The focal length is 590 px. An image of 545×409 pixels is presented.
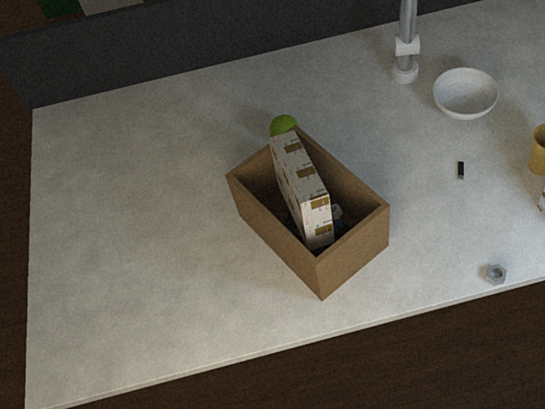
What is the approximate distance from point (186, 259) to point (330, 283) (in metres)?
0.35

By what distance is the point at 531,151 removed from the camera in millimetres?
1329

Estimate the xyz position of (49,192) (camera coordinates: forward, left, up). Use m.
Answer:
(1.552, 0.567, 0.030)

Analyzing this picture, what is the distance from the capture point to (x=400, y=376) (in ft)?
6.45

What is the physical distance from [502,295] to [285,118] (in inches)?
43.79

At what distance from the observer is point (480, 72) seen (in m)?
1.50

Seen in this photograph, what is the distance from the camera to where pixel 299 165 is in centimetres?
120.4

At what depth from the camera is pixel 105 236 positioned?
145.3cm

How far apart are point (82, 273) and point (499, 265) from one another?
0.94m

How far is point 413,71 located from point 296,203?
0.60m

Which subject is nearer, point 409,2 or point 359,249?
point 359,249

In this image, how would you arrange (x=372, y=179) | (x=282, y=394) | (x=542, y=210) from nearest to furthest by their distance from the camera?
1. (x=542, y=210)
2. (x=372, y=179)
3. (x=282, y=394)

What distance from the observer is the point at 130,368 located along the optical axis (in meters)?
1.26

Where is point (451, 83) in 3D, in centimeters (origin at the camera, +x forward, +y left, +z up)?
(153.0, -46.7, 31.7)

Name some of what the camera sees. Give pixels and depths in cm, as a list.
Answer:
- bowl (465, 92): 152.8 cm
- nut (498, 270): 124.4 cm

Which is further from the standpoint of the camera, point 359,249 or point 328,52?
point 328,52

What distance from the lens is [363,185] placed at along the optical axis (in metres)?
1.22

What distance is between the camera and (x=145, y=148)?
158.8cm
